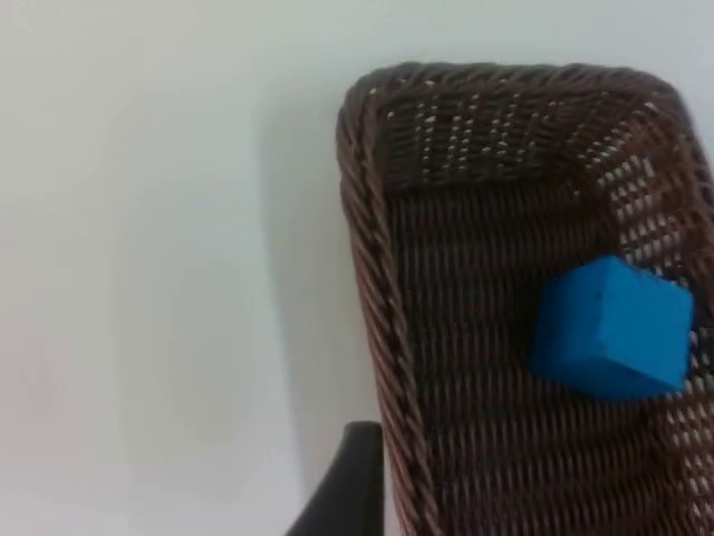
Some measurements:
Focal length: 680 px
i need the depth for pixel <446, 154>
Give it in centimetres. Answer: Roughly 34.7 cm.
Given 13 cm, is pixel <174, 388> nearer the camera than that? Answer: no
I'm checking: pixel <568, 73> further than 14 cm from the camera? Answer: yes
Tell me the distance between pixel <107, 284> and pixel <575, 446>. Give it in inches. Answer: Around 9.4 in, point to point.
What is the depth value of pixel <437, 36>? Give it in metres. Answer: Its depth is about 0.402 m.
